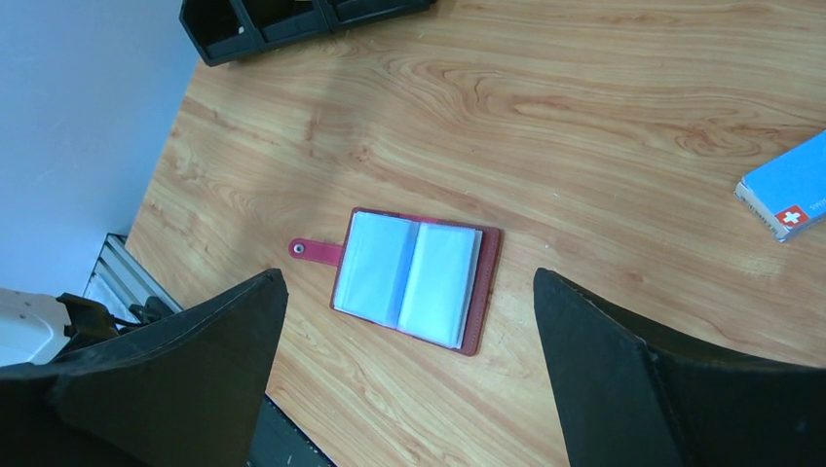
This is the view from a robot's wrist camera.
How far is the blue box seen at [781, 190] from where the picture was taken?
About 0.222 m
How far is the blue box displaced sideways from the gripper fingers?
Right 0.206 m
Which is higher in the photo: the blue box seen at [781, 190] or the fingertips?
The blue box seen at [781, 190]
